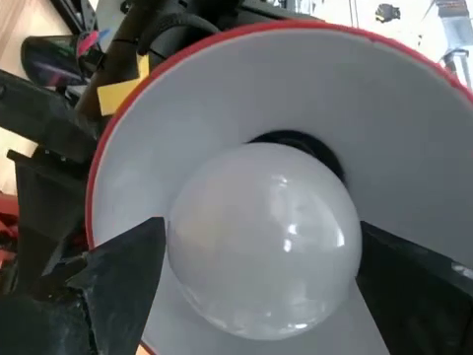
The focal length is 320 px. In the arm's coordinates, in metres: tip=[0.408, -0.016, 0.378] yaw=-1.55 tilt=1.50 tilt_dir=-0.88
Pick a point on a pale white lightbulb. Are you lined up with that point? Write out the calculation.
Pale white lightbulb: pixel (258, 237)
Going straight down, the gripper lands at: (257, 233)
Gap right in the picture ≈ -0.028 m
Gap up in the picture ≈ -0.005 m
Picture right, in the arm's axes = (cos(yaw), sin(yaw)) = (cos(-1.55), sin(-1.55)) = (0.021, -1.000)
Picture up, in the arm's axes = (-sin(yaw), cos(yaw)) = (1.000, 0.021)
Move = gap right × picture right + gap up × picture up = -0.028 × (0.021, -1.000) + (-0.005) × (1.000, 0.021) = (-0.006, 0.028) m
New position = tip + move = (0.408, -0.016) + (-0.006, 0.028) = (0.402, 0.012) m
Distance to move = √((-0.006)² + 0.028²) = 0.029 m
Lined up (within 0.02 m)? 0.029 ≥ 0.02, so no
